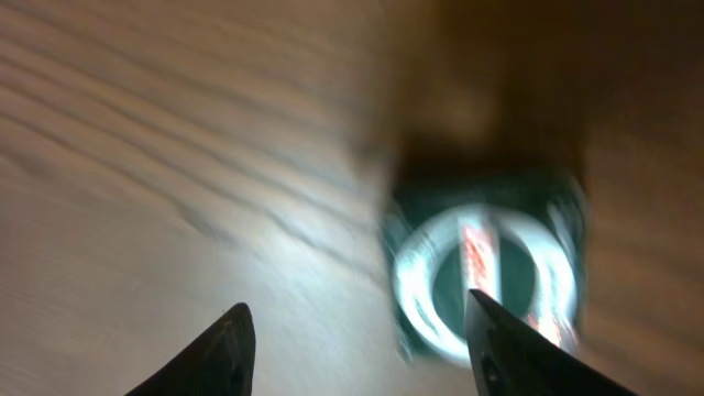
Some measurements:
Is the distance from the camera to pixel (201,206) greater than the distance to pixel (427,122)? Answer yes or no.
Yes.
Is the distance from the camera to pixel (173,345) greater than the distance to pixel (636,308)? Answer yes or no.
Yes.
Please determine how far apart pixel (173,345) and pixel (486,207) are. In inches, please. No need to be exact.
7 in.
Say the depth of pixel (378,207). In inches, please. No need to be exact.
6 in.
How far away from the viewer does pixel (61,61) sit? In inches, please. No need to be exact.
6 in.
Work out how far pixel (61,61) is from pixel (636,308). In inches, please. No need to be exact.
10 in.
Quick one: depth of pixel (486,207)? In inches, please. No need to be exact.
5 in.
